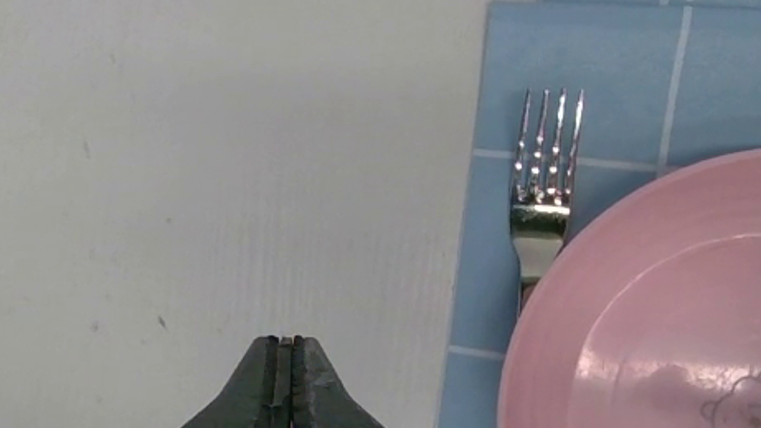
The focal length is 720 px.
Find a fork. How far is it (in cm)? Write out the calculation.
Location: (545, 154)
Opposite edges: (511, 194), (570, 202)
Size in the image = √((570 − 511)² + (202 − 194)²) = 60 px
True size ≈ 2.3 cm
Depth = focal length × true size / size in the image = 720 × 2.3 / 60 = 27.6 cm
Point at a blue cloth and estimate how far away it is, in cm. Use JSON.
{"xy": [730, 58], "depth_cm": 26.8}
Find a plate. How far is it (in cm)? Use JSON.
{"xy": [750, 347], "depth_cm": 26.5}
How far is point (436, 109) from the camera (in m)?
0.301
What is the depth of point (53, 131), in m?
0.349
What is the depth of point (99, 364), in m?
0.345
